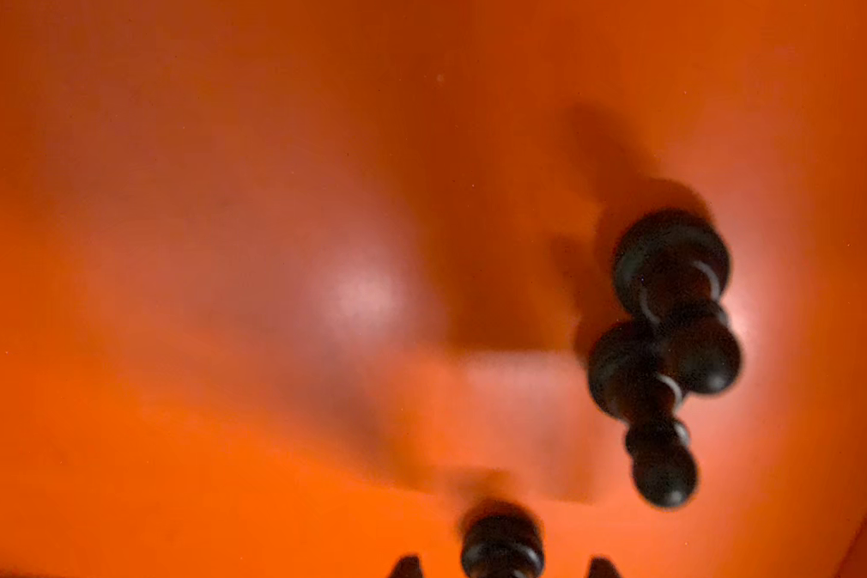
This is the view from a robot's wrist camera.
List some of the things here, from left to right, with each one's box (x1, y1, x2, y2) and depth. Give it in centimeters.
1. black chess pawn: [588, 319, 698, 509]; 8.1 cm
2. black chess pawn: [612, 210, 743, 396]; 7.2 cm

